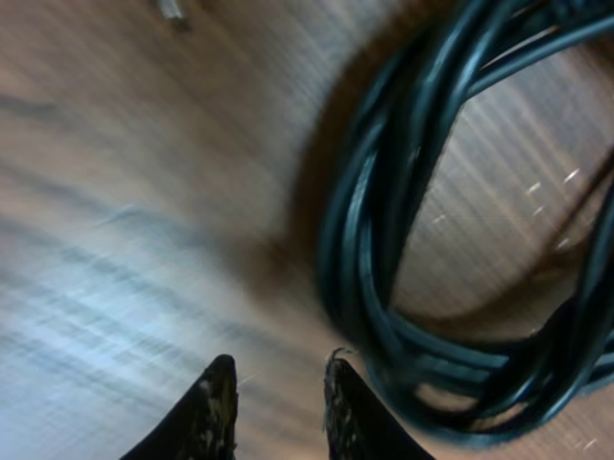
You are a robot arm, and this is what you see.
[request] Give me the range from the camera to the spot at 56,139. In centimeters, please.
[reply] 9.6cm
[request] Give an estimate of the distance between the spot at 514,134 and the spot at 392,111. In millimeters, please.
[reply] 38mm
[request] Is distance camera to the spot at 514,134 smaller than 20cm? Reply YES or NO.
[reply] YES
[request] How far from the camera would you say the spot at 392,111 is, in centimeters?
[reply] 9.5cm
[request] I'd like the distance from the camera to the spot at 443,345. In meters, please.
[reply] 0.118m
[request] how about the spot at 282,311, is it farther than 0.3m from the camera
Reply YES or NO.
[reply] NO
